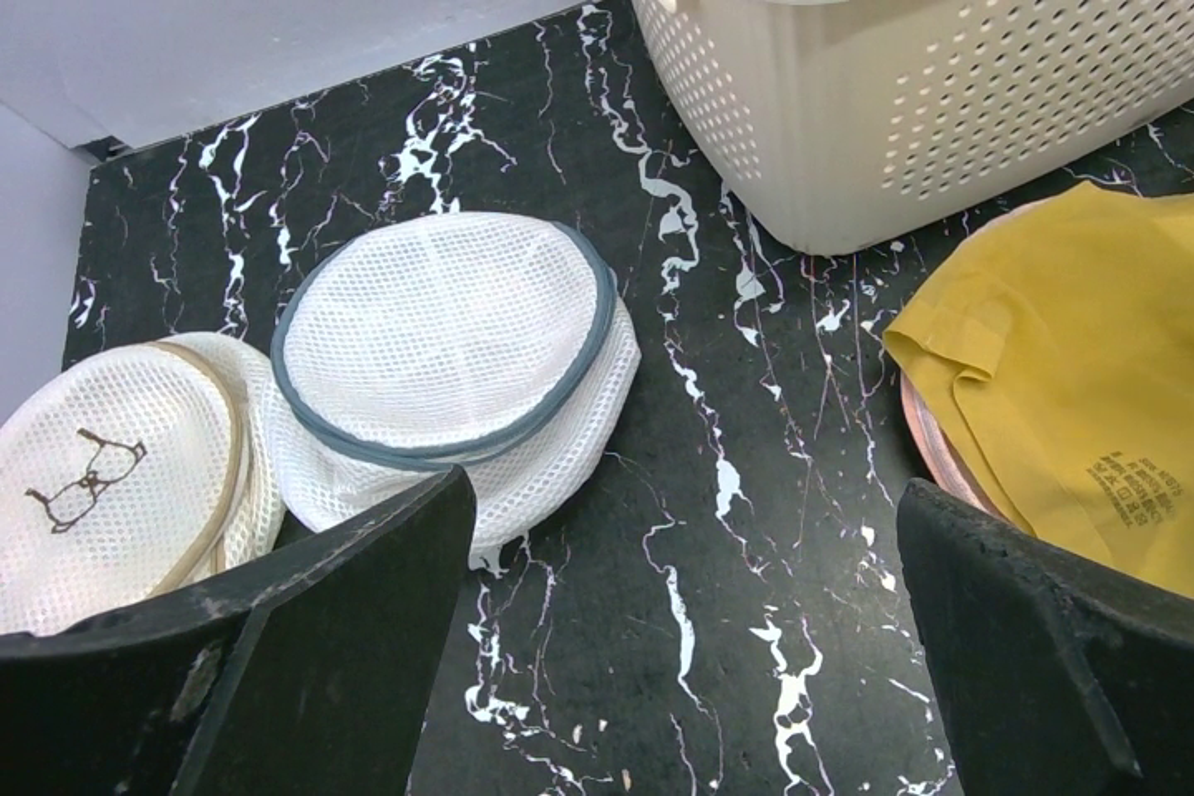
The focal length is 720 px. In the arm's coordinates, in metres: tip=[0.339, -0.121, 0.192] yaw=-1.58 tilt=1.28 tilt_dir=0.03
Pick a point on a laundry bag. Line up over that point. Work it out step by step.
Laundry bag: at (456, 352)
Going straight down, the gripper lands at: (751, 610)
Gap right in the image: about -0.139 m
Gap up in the image: about 0.122 m
Image right, in the arm's axes = (cos(yaw), sin(yaw)) = (cos(-1.58), sin(-1.58)) = (-0.009, -1.000)
Image up, in the arm's axes = (-sin(yaw), cos(yaw)) = (1.000, -0.009)
Move = gap right * image right + gap up * image up = -0.139 * (-0.009, -1.000) + 0.122 * (1.000, -0.009) = (0.123, 0.138) m
New position = tip + move = (0.339, -0.121) + (0.123, 0.138) = (0.462, 0.017) m
Distance to move = sqrt(0.123^2 + 0.138^2) = 0.185 m
Lined up to begin with (within 0.02 m)? 0.185 >= 0.02, so no
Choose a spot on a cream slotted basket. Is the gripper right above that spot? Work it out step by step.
Cream slotted basket: at (876, 111)
Going straight down, the gripper lands at: (751, 610)
Gap right in the image: about 0.062 m
Gap up in the image: about 0.171 m
Image right, in the arm's axes = (cos(yaw), sin(yaw)) = (cos(-1.58), sin(-1.58)) = (-0.009, -1.000)
Image up, in the arm's axes = (-sin(yaw), cos(yaw)) = (1.000, -0.009)
Move = gap right * image right + gap up * image up = 0.062 * (-0.009, -1.000) + 0.171 * (1.000, -0.009) = (0.170, -0.064) m
New position = tip + move = (0.339, -0.121) + (0.170, -0.064) = (0.509, -0.185) m
Distance to move = sqrt(0.170^2 + (-0.064)^2) = 0.182 m
Lined up (within 0.02 m)? 0.182 >= 0.02, so no
